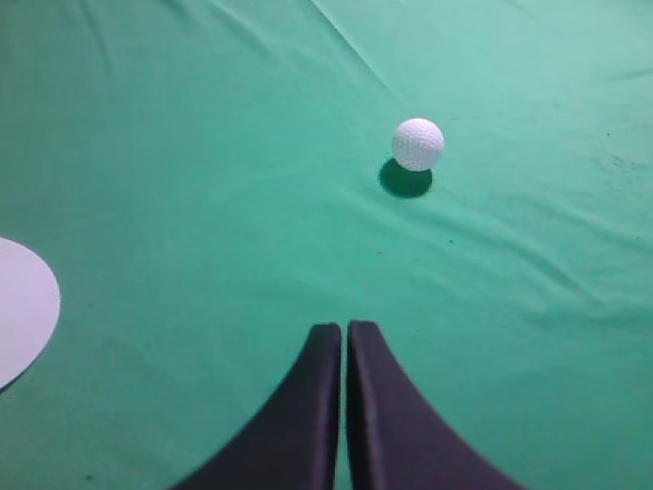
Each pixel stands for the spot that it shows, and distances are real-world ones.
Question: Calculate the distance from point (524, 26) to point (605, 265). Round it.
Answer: 33cm

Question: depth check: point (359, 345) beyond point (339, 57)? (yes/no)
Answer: no

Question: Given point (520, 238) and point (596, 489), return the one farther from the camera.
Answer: point (520, 238)

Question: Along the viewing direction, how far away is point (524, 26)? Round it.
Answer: 59cm

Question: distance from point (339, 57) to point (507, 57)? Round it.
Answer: 17cm

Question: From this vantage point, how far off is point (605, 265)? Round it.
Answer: 38cm

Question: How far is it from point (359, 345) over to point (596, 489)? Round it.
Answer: 25cm

